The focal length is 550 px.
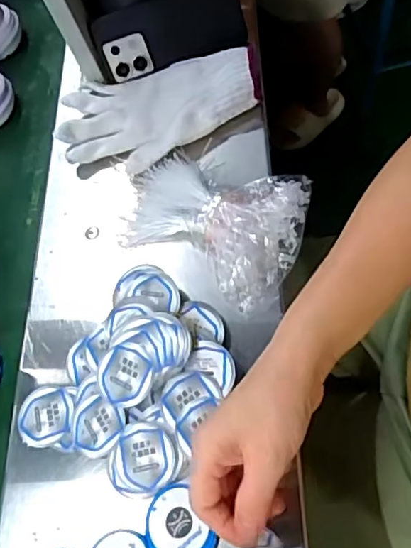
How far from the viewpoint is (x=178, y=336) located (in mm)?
447

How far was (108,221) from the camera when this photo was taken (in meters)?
0.544

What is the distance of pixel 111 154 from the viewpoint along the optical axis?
57.0 centimetres

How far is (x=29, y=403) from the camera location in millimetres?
481

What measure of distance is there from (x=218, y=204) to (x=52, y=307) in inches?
7.14

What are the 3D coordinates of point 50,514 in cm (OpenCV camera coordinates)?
(-11.9, 18.3, 44.6)

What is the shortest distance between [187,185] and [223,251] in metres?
0.081

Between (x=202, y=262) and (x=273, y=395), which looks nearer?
(x=273, y=395)

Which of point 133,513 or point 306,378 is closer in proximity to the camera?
point 306,378

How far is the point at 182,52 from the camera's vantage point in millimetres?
599

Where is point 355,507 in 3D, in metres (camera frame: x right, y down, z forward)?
(0.134, 0.206, 0.511)

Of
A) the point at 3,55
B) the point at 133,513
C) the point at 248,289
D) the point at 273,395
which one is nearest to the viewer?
the point at 273,395

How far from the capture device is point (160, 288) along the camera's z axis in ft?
1.572

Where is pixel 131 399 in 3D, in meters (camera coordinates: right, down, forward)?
(-0.058, 0.097, 0.445)

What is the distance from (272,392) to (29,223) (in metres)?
0.363

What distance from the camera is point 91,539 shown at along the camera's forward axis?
430 mm

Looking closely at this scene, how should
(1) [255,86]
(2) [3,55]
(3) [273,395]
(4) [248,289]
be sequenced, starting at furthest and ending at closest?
(2) [3,55], (1) [255,86], (4) [248,289], (3) [273,395]

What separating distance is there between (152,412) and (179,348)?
0.054 meters

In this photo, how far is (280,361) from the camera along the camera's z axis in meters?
0.348

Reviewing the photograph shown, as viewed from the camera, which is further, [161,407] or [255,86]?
[255,86]

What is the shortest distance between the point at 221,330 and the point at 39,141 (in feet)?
1.139

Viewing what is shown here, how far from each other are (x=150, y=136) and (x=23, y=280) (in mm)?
195

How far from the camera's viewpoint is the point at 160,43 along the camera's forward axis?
59.2 cm
